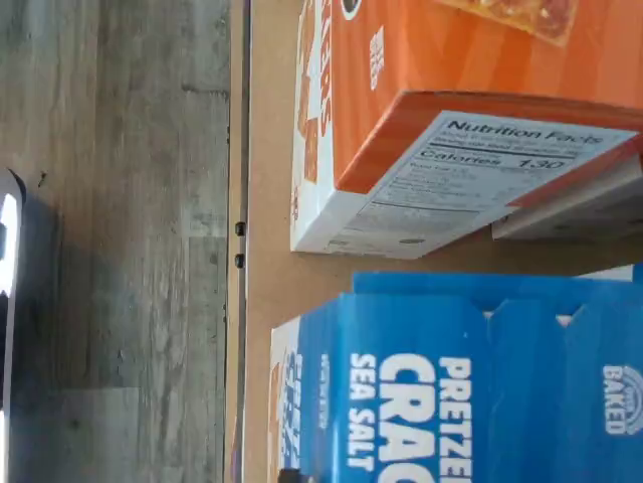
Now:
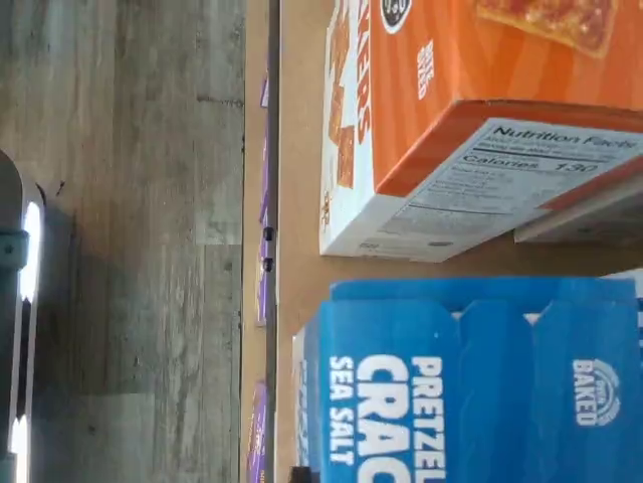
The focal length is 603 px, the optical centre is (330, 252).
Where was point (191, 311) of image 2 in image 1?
[175, 304]
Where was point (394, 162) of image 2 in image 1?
[351, 156]
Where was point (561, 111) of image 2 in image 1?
[517, 103]
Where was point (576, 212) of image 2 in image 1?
[552, 209]
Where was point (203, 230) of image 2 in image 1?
[188, 222]
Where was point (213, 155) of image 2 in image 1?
[198, 146]
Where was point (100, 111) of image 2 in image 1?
[83, 100]
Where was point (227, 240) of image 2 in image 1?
[212, 233]
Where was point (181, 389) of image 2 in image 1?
[165, 384]
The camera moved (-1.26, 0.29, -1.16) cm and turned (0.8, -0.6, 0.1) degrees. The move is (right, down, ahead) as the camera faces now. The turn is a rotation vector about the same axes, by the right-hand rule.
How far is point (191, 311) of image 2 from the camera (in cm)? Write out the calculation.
In image 1: (175, 304)
Lens distortion: small
Without the rotation = (175, 304) rotated by (-0.8, 0.6, -0.1) degrees = (182, 313)
Shift in x = 182 - 191 = -9 px, too small to triangulate
Estimated depth ≈ 103.3 cm
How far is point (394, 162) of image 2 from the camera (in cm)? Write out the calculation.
In image 1: (351, 156)
Lens distortion: small
Without the rotation = (351, 156) rotated by (-0.8, 0.6, -0.1) degrees = (357, 165)
Shift in x = 357 - 394 = -37 px
Pixels from centre = 357 - 330 = 27 px
Depth = (focal length · move right - pixels from centre · move ahead) / shift = (603 · (-1.26) - 27 · (-1.16)) / (-37) = (-759.78 - (-31.32)) / (-37) = -728.46 / (-37) = 19.7 cm
